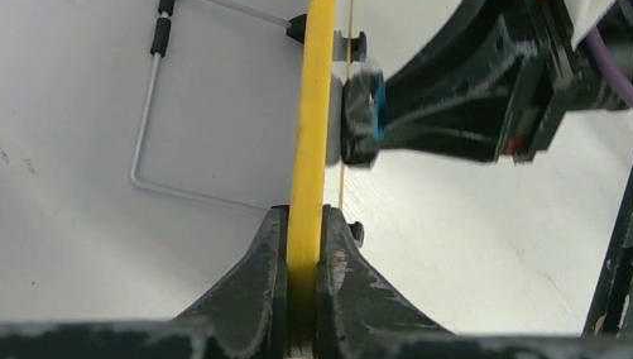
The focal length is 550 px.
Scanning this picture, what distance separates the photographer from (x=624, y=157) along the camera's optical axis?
0.705 meters

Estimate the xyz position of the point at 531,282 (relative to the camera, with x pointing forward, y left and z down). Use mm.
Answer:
(525, -204, 97)

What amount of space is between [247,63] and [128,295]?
18.5 cm

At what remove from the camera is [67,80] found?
0.326 meters

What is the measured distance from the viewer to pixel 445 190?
1.611 ft

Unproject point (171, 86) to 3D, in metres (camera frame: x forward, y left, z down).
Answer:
(0.364, 0.098, -0.063)

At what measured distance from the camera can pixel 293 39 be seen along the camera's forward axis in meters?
0.436

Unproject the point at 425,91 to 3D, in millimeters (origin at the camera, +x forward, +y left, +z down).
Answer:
(287, -57, -47)

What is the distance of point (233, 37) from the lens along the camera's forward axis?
403 millimetres

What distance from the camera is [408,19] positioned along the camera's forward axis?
529 millimetres

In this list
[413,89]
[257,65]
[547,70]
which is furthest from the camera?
[257,65]

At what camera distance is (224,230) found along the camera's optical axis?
1.173 feet

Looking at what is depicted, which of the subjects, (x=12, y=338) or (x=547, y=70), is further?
(x=547, y=70)

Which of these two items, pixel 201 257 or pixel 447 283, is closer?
pixel 201 257

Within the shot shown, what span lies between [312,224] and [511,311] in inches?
17.33

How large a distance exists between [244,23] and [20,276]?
0.234 meters

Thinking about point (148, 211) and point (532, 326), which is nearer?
point (148, 211)

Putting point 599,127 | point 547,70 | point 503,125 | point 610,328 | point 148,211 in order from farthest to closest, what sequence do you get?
point 599,127 > point 610,328 > point 148,211 > point 503,125 > point 547,70

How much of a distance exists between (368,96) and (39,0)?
0.214m

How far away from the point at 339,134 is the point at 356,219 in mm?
131

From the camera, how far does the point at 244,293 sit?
0.090 m

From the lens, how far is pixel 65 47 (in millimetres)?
330

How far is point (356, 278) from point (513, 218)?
0.477 metres
